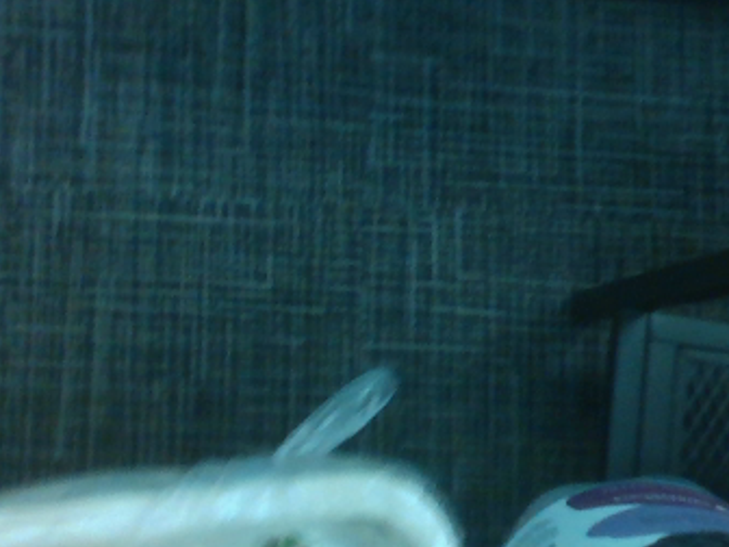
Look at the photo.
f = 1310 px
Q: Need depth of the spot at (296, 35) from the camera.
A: About 804 millimeters.
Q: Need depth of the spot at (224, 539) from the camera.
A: About 450 millimeters.
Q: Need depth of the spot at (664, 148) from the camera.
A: About 826 millimeters.
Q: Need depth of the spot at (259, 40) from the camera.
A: About 801 millimeters.
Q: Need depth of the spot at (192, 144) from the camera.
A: About 794 millimeters.
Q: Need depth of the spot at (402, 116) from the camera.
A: About 809 millimeters.
